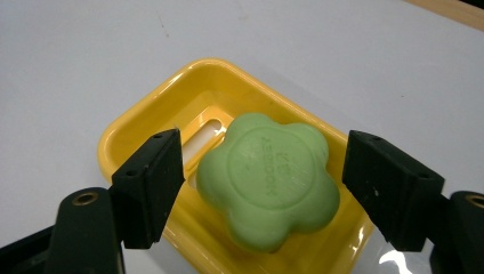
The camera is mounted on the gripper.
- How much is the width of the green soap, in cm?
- approximately 5.9 cm
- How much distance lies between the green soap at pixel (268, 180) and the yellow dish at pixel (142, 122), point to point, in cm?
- approximately 7.8 cm
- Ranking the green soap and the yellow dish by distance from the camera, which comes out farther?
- the yellow dish
